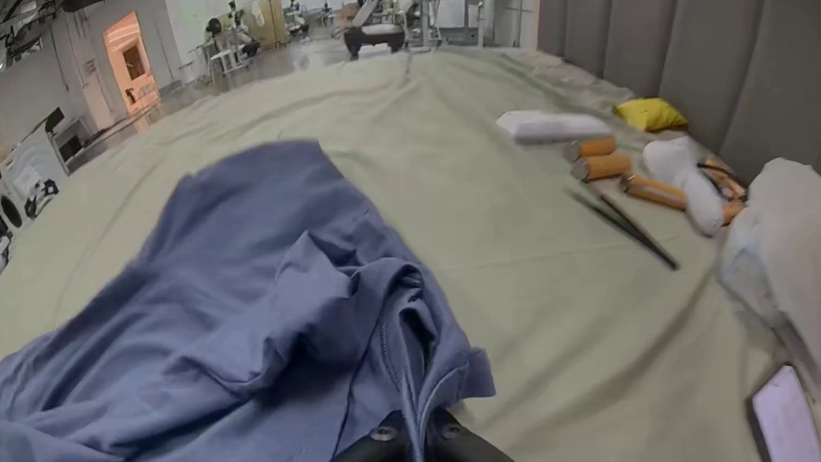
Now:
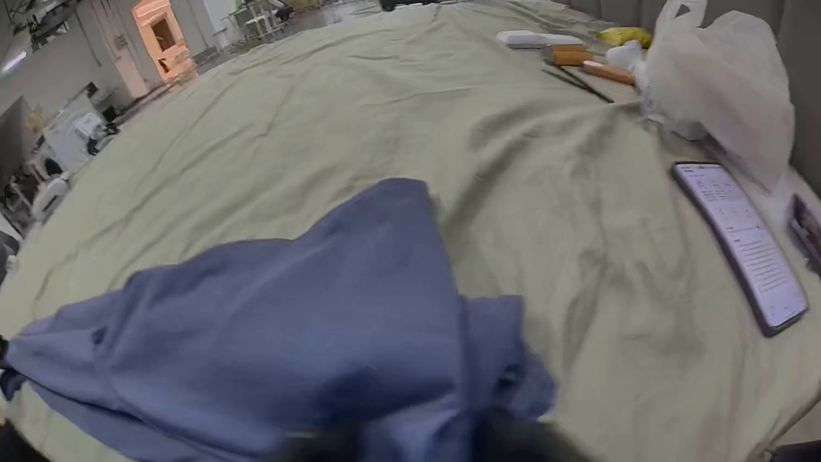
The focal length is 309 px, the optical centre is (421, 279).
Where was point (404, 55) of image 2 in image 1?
[368, 153]
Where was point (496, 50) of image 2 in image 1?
[502, 149]
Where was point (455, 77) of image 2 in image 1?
[451, 220]
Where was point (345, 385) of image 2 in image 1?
out of view
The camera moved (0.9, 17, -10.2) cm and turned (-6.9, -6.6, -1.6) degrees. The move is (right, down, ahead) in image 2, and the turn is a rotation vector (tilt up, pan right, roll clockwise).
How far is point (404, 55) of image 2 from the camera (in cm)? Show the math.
Same point in image 1: (368, 153)
Lens distortion: too large to triangulate
Estimated depth ~ 38.6 cm
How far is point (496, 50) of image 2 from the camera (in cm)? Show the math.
Same point in image 1: (502, 149)
Lens distortion: too large to triangulate
Estimated depth ~ 36.5 cm
